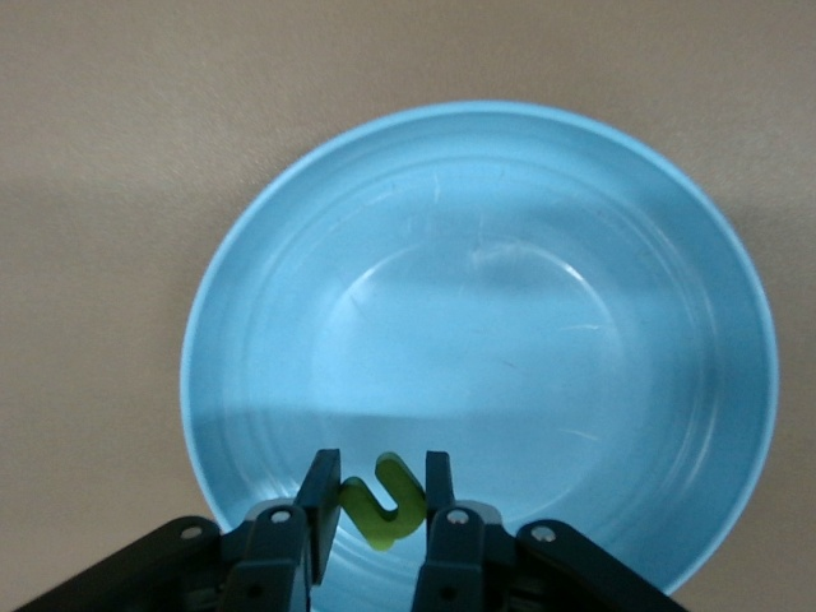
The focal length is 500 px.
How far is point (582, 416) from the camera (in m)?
0.188
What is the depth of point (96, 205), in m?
0.181
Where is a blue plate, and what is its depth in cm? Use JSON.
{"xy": [491, 283], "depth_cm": 17.8}
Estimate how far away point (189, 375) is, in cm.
16.4
